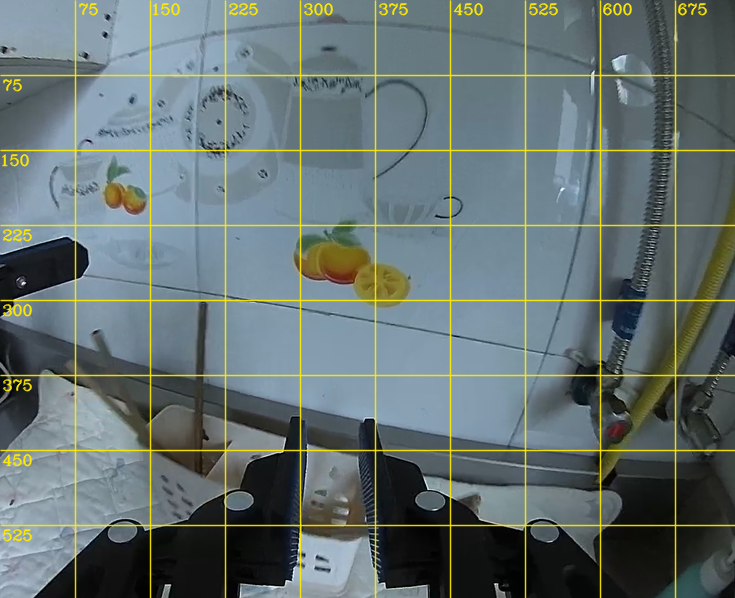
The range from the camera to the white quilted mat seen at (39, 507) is 26 cm.
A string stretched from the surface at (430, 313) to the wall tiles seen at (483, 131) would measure 16 cm.
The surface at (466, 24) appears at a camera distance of 23 cm.
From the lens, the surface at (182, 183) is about 31 cm away.
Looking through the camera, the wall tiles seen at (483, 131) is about 26 cm away.
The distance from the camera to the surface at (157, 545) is 6 cm.
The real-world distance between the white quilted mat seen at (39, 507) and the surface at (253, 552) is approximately 45 cm.
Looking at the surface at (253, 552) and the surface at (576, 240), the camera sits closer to the surface at (253, 552).
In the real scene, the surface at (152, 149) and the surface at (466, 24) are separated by 30 cm, point to point.
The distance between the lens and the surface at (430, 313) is 32 cm.
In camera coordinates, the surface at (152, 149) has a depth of 30 cm.
